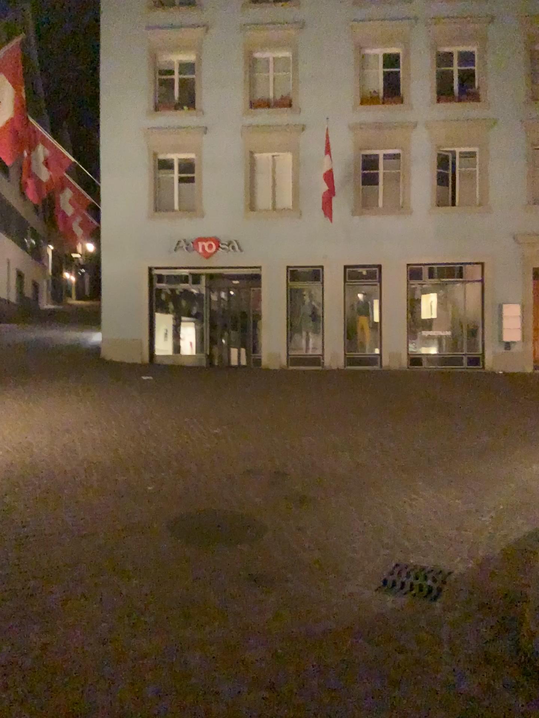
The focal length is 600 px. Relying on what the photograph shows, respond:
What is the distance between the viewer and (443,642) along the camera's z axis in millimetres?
2834

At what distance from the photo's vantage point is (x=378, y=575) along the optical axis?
3.60m

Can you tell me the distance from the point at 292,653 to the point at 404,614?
72 cm

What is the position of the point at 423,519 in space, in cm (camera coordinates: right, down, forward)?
(118, 127, 451)

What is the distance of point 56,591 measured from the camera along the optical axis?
3197 mm

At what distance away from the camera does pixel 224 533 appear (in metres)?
4.15

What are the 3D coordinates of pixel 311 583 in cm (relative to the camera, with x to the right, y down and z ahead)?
(25, 134, 344)

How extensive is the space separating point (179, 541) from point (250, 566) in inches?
23.1

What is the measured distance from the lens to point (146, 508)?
459 centimetres

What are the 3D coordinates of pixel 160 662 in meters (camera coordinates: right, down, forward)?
(-0.47, 1.36, 2.61)

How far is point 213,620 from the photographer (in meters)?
2.98

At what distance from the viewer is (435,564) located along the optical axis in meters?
3.78

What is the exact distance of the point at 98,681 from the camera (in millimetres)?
2467

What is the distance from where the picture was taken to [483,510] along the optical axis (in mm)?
4590
